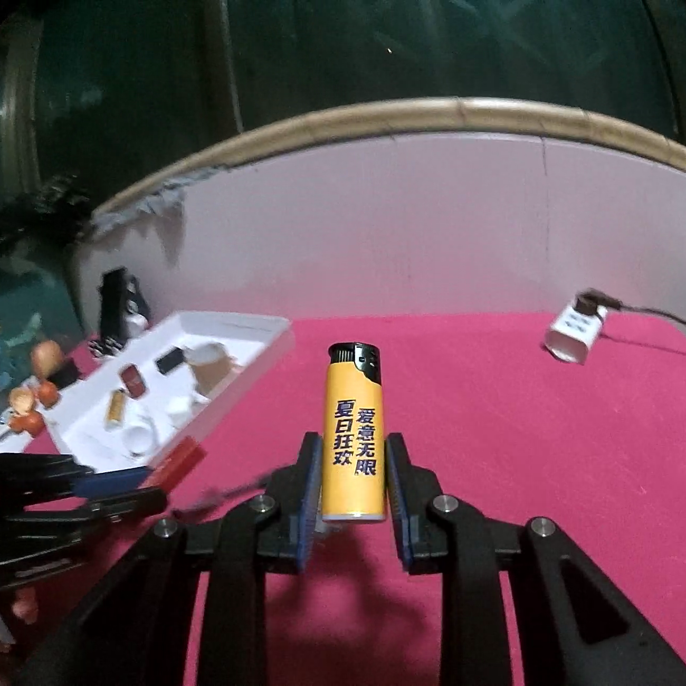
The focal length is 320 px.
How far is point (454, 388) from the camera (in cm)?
30.2
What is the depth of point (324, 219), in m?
0.40
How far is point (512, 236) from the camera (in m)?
0.36
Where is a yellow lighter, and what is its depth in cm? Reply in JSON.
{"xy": [354, 422], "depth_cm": 11.1}
